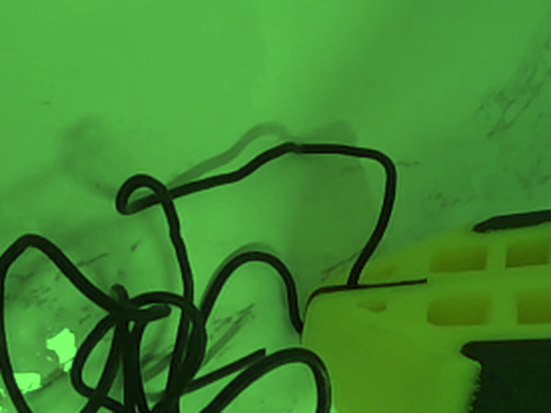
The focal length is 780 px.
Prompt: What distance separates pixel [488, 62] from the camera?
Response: 19.2 centimeters

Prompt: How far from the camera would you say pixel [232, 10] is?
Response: 13.6 centimeters

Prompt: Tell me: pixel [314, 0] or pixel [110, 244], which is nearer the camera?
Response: Pixel [110, 244]

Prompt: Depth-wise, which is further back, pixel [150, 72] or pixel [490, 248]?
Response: Pixel [490, 248]

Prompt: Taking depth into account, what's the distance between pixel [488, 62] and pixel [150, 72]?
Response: 9.7 centimeters

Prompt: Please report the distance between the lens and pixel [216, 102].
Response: 13.6 centimeters

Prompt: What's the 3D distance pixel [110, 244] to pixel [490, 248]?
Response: 7.1 centimeters

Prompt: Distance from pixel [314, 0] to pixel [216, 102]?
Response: 3.0 centimeters

